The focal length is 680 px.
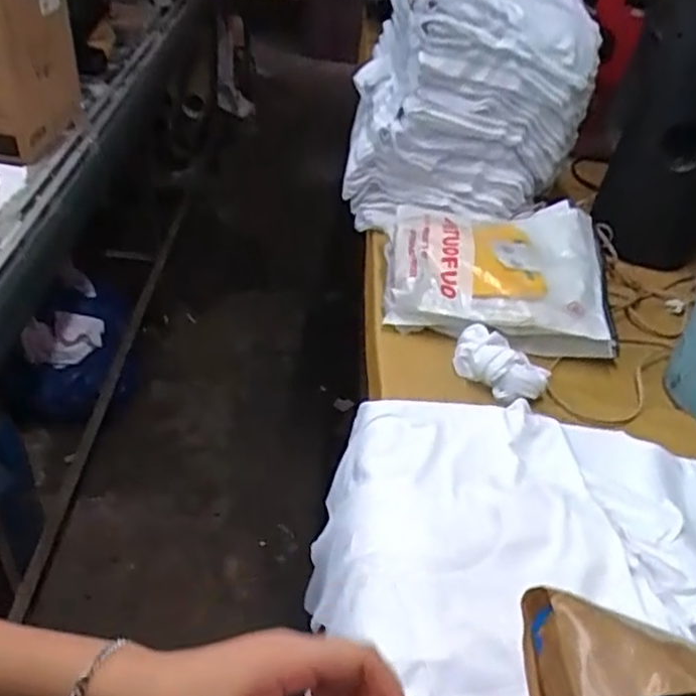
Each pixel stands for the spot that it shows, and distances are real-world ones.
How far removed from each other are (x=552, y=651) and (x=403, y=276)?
0.924 m

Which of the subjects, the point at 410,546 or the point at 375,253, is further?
the point at 375,253

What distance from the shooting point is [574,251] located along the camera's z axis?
4.553 ft

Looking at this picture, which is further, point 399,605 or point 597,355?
point 597,355

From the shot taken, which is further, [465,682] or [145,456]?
[145,456]

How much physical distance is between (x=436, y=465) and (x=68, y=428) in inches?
49.24

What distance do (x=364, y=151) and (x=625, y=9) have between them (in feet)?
3.552

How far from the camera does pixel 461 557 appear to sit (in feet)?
2.535

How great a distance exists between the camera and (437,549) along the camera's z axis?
30.65 inches

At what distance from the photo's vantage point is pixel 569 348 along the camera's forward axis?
124.4cm

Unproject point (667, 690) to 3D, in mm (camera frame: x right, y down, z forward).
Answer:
(159, 171, 321)

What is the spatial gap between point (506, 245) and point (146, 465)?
1.062 metres

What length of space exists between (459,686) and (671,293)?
1.135 metres

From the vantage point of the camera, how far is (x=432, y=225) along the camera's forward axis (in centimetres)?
136.9

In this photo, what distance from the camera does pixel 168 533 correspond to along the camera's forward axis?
1.673 meters

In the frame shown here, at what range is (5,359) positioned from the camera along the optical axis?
3.884 ft

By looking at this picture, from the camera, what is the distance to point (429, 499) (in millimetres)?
846

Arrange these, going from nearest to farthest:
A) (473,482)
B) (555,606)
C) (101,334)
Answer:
(555,606)
(473,482)
(101,334)

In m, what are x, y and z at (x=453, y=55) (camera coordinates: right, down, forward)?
(0.191, -0.525, 1.363)

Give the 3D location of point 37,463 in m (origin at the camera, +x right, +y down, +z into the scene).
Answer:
(-0.837, 0.314, 1.757)

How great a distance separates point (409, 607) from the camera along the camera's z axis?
2.369ft

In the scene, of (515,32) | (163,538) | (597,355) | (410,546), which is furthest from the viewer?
(163,538)

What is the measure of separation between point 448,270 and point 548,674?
0.972 m
